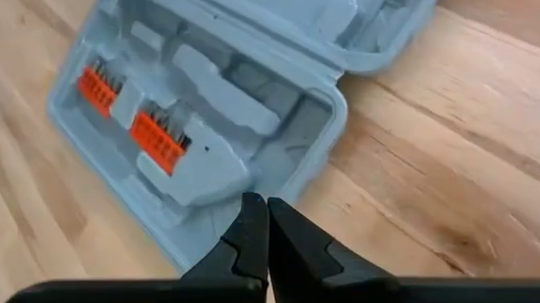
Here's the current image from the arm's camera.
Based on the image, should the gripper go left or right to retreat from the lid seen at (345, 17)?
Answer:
left
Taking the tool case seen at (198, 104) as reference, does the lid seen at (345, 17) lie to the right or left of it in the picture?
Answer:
right
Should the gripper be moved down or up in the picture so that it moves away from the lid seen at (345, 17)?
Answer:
down
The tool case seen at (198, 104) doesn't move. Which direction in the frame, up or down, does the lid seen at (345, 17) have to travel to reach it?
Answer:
down
